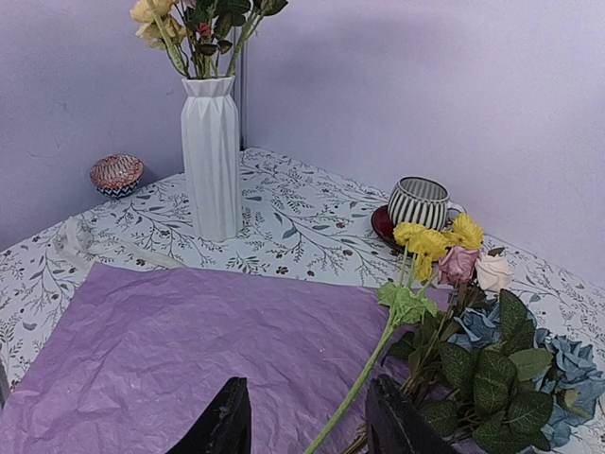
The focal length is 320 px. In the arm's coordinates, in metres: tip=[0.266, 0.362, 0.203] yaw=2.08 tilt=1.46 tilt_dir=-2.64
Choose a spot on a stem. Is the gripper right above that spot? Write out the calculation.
Stem: at (389, 328)
Spot straight below the gripper: below the image
Gap right in the image ≈ 0.096 m
Gap up in the image ≈ 0.162 m
Image right, in the arm's axes = (cos(yaw), sin(yaw)) = (cos(2.08), sin(2.08)) = (-0.487, 0.873)
Image up, in the arm's axes = (-sin(yaw), cos(yaw)) = (-0.873, -0.487)
Move = gap right · image right + gap up · image up = 0.096 · (-0.487, 0.873) + 0.162 · (-0.873, -0.487) = (-0.188, 0.005) m
Goal = tip + move = (0.266, 0.362) + (-0.188, 0.005) = (0.078, 0.367) m
Distance to move = √((-0.188)² + 0.005²) = 0.188 m
Lined up (within 0.02 m)? 0.188 ≥ 0.02, so no
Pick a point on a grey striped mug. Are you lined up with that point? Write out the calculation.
Grey striped mug: at (419, 200)
Spot straight below the gripper: below the image
Gap right in the image ≈ 0.178 m
Gap up in the image ≈ 0.355 m
Image right, in the arm's axes = (cos(yaw), sin(yaw)) = (cos(2.08), sin(2.08)) = (-0.487, 0.873)
Image up, in the arm's axes = (-sin(yaw), cos(yaw)) = (-0.873, -0.487)
Move = gap right · image right + gap up · image up = 0.178 · (-0.487, 0.873) + 0.355 · (-0.873, -0.487) = (-0.397, -0.017) m
Goal = tip + move = (0.266, 0.362) + (-0.397, -0.017) = (-0.131, 0.345) m
Distance to move = √((-0.397)² + (-0.017)²) = 0.397 m
Lined up (within 0.02 m)? 0.397 ≥ 0.02, so no
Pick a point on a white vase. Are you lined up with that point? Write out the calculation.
White vase: at (209, 117)
Spot straight below the gripper: below the image
Gap right in the image ≈ -0.118 m
Gap up in the image ≈ 0.344 m
Image right, in the arm's axes = (cos(yaw), sin(yaw)) = (cos(2.08), sin(2.08)) = (-0.487, 0.873)
Image up, in the arm's axes = (-sin(yaw), cos(yaw)) = (-0.873, -0.487)
Move = gap right · image right + gap up · image up = -0.118 · (-0.487, 0.873) + 0.344 · (-0.873, -0.487) = (-0.243, -0.271) m
Goal = tip + move = (0.266, 0.362) + (-0.243, -0.271) = (0.023, 0.091) m
Distance to move = √((-0.243)² + (-0.271)²) = 0.364 m
Lined up (within 0.02 m)? 0.364 ≥ 0.02, so no
